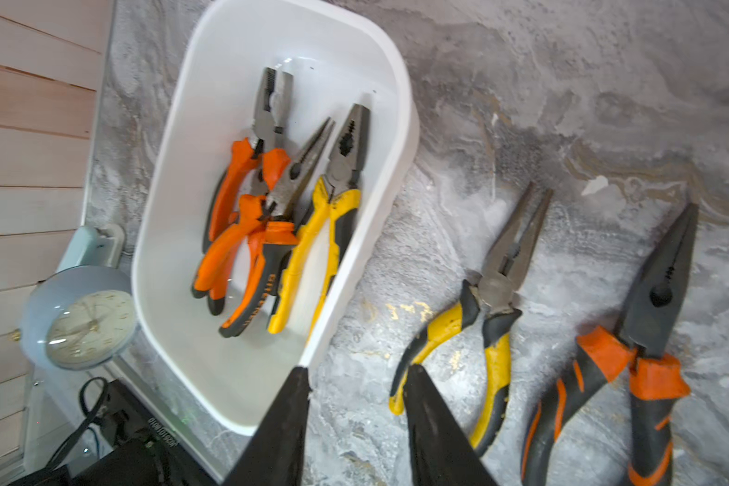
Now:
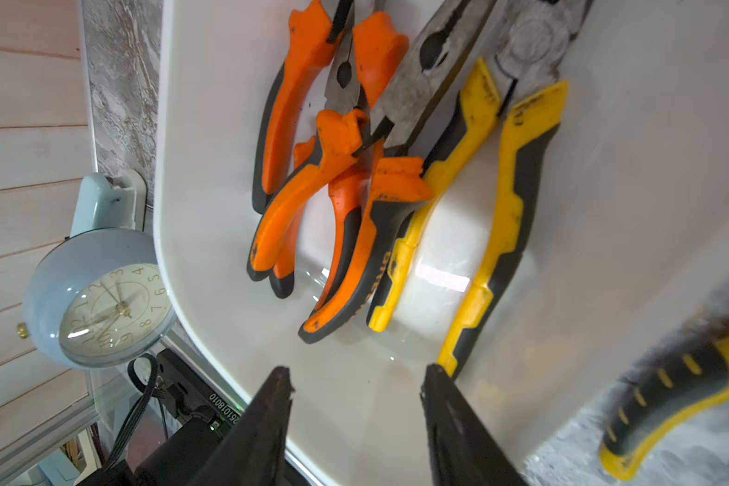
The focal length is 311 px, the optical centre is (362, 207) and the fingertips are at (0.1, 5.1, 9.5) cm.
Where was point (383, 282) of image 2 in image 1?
[276, 298]
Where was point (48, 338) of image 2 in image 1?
[36, 343]
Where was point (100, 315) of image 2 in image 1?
[76, 328]
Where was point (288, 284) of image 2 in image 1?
[220, 305]
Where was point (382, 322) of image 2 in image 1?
[276, 326]
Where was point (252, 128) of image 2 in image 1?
[206, 201]
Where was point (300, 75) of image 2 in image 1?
[236, 174]
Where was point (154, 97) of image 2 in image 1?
[143, 174]
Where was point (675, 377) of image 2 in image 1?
[411, 343]
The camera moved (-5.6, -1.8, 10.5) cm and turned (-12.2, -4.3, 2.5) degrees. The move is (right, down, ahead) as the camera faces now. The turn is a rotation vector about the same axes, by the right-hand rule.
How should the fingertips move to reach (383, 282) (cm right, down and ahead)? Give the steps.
In image 1: (276, 298)
Lens distortion: small
Corrected for the turn = (276, 298) rotated by (12.2, 4.3, -2.5) degrees = (306, 231)
Disparity in x = 306 - 383 = -77 px
Pixels from centre = 306 - 362 = -56 px
Depth = (focal length × move right - pixels from centre × move ahead) / disparity = (311 × (-5.6) - (-56) × 10.5) / (-77) = (-1741.6 - (-588)) / (-77) = -1153.6 / (-77) = 15.0 cm
Right of the camera ≈ 1.0 cm
Down from the camera ≈ 3.4 cm
Offset = (right, down, depth) - fingertips = (1.0, 3.4, 15.0) - (0.1, 5.1, 9.5) = (0.9, -1.7, 5.5) cm
If I closed now, would that point be between the fingertips? no
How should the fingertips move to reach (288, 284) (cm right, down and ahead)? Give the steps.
In image 1: (220, 305)
Lens distortion: small, but non-square pixels can throw off triangulation
Depth by eye ≈ 18.0 cm
Right of the camera ≈ -4.3 cm
Down from the camera ≈ 4.2 cm
Offset = (right, down, depth) - fingertips = (-4.3, 4.2, 18.0) - (0.1, 5.1, 9.5) = (-4.4, -0.9, 8.5) cm
If I closed now, would that point be between the fingertips? no
